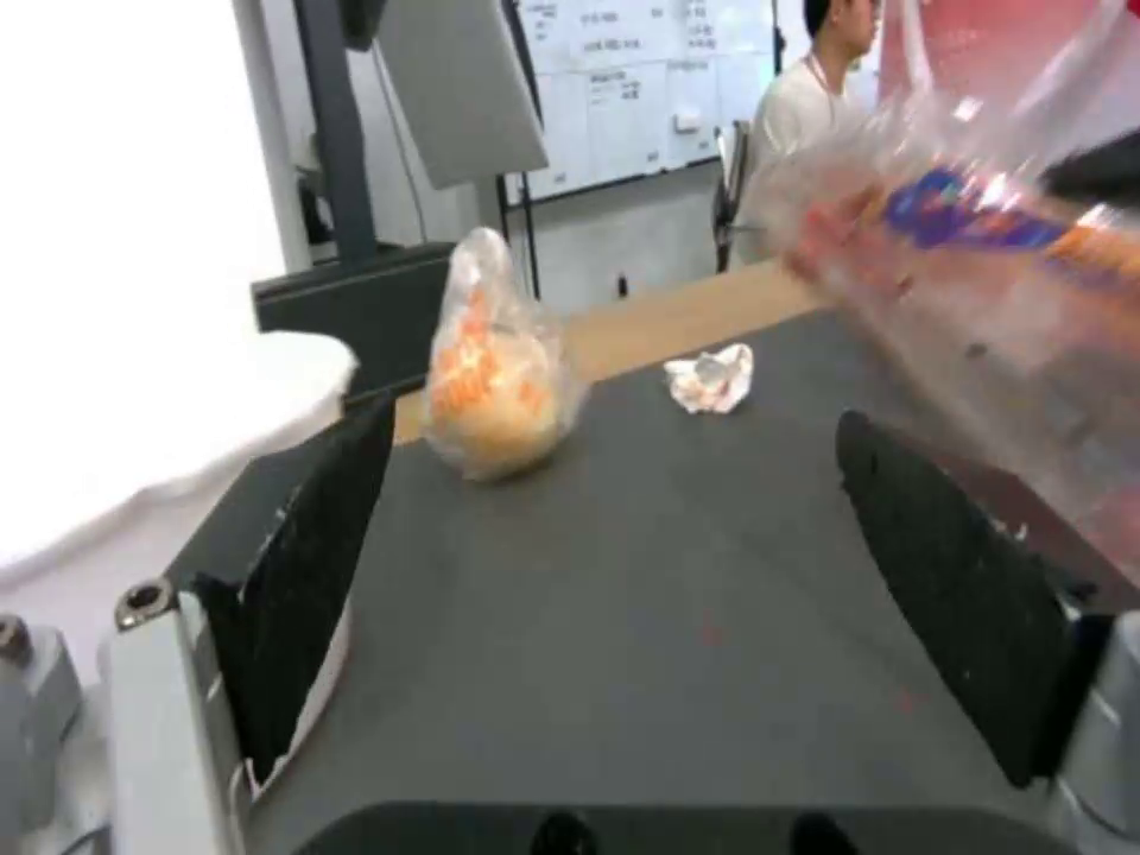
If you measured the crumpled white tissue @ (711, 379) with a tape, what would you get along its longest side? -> approximately 57 millimeters
